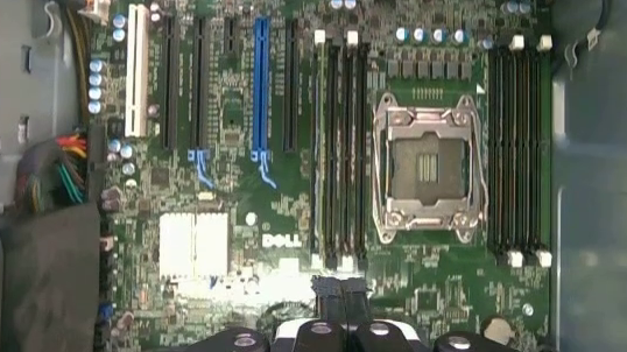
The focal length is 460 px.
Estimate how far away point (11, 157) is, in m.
0.23
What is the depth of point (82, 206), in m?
0.26
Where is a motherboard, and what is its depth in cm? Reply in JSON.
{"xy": [337, 117], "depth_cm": 31.6}
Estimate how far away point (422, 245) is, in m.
0.32
